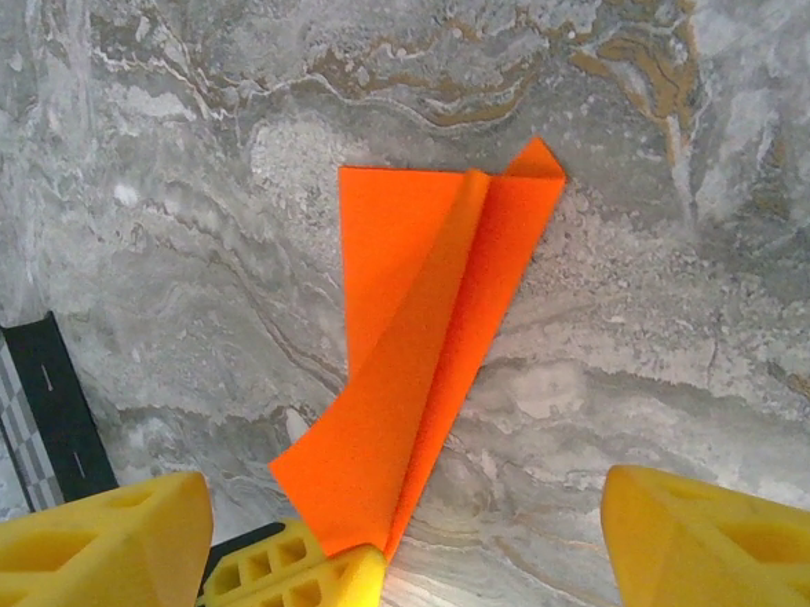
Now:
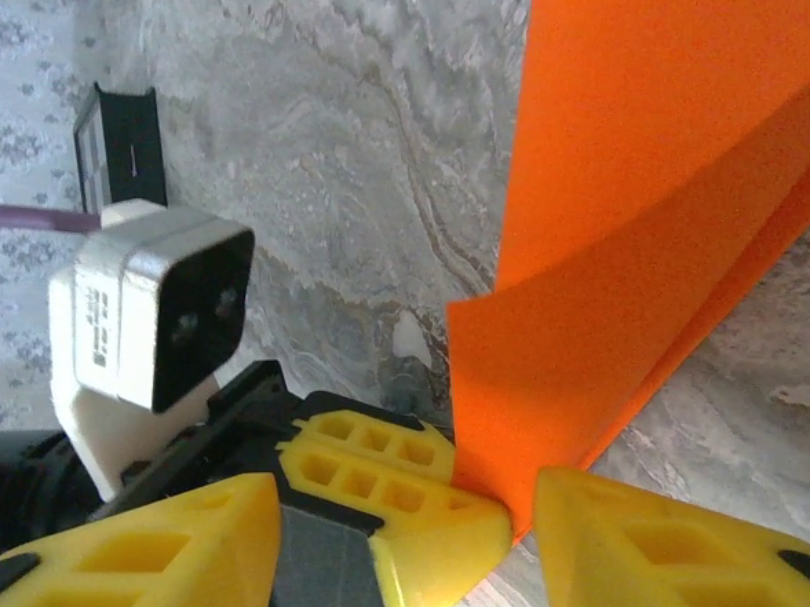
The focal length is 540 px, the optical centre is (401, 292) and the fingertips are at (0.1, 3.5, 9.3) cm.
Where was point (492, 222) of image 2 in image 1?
[314, 327]
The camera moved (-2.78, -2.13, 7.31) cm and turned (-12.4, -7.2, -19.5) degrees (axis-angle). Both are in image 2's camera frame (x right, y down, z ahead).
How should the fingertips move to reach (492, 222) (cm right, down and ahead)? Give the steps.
Same point in image 1: (314, 327)
Lens distortion: small
Without the rotation = (314, 327) rotated by (12.4, 7.2, 19.5) degrees = (394, 192)
Shift in x = 394 - 492 = -98 px
Pixels from centre = 394 - 401 = -7 px
Depth = (focal length * move right - pixels from centre * move ahead) / shift = (540 * (-2.78) - (-7) * 7.31) / (-98) = (-1501.2 - (-51.17)) / (-98) = -1450.03 / (-98) = 14.8 cm
Right of the camera = (x - centre x) * depth / focal length = (492 - 401) * 14.8 / 540 = 2.5 cm
Down from the camera = (y - centre y) * depth / focal length = (222 - 292) * 14.8 / 540 = -1.9 cm
Offset = (right, down, depth) - fingertips = (2.5, -1.9, 14.8) - (0.1, 3.5, 9.3) = (2.4, -5.4, 5.5) cm
Is that point where the fingertips would close? no
